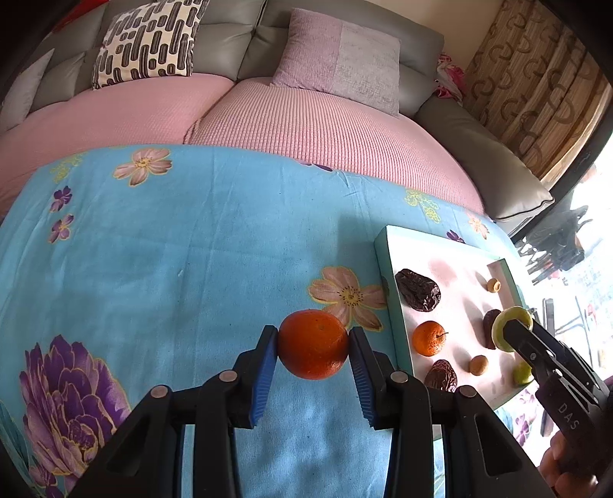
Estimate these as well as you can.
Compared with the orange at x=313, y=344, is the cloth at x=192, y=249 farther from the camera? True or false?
true
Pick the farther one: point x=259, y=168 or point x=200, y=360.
point x=259, y=168
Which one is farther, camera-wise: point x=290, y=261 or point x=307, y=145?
point x=307, y=145
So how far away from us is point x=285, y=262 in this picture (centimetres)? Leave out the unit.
23.0
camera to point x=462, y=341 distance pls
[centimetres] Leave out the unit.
24.0
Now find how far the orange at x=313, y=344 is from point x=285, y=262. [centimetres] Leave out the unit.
13.3
